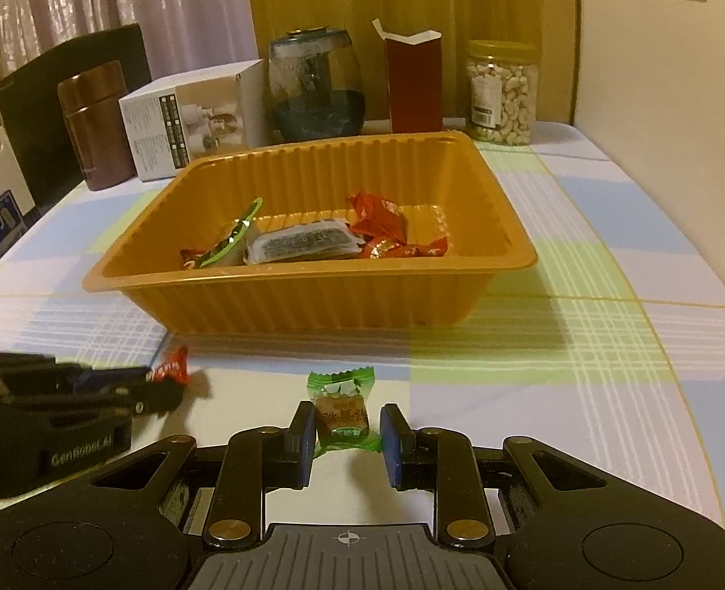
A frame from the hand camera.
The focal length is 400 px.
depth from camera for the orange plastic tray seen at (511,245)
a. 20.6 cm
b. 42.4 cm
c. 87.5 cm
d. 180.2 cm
a
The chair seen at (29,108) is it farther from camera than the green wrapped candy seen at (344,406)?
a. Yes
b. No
a
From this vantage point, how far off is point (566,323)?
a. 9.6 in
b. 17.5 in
a
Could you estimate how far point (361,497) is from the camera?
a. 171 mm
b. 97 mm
a
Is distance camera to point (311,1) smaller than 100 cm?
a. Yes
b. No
a
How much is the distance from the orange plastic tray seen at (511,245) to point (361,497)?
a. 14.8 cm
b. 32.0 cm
a
